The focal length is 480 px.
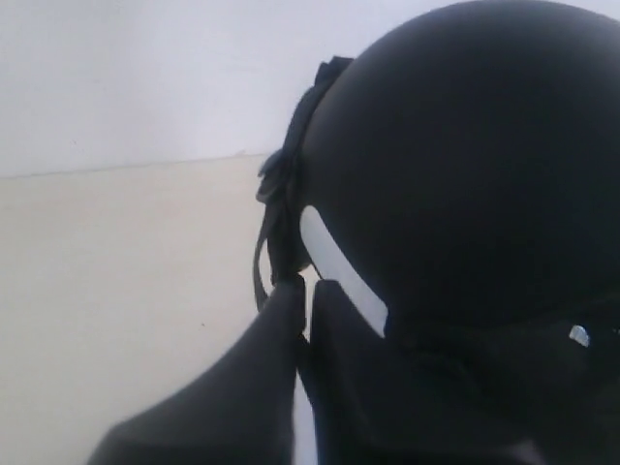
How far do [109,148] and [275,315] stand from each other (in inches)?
23.95

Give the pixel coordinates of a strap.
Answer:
(258,267)

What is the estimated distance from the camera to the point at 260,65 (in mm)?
635

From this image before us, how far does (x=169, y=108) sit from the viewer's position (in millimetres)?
629

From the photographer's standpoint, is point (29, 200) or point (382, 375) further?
point (29, 200)

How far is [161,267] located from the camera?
1.801 ft

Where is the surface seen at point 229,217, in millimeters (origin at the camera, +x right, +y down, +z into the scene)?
(-105, 9, 635)

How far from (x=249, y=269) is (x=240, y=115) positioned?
9.34 inches

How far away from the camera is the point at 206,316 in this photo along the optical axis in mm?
512

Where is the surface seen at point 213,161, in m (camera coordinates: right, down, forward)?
(-0.143, -0.075, 0.721)

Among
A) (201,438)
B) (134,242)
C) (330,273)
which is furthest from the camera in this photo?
(134,242)

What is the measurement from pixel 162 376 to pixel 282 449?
44.2cm

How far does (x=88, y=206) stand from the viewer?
1.962 feet

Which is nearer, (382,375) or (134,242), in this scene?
(382,375)

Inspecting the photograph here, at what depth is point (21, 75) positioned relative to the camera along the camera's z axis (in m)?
0.524

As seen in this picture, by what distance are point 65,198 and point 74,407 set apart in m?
0.281

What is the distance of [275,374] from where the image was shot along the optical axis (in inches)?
2.89

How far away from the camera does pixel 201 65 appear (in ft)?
1.979
